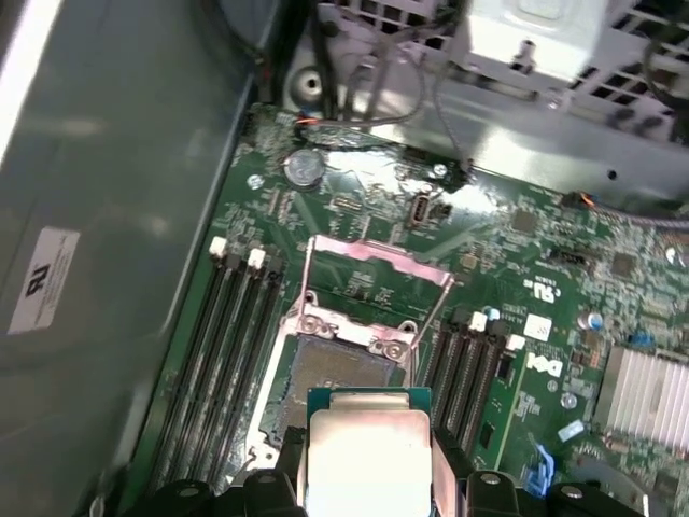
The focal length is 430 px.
Between point 86,246 and point 89,427, the one more in the foreground is point 86,246.
How much farther point 450,181 is than point 15,343 from the camera: 11.7 centimeters.
Relative to the camera, point 249,459 sits at a depth of 22.0 centimeters.
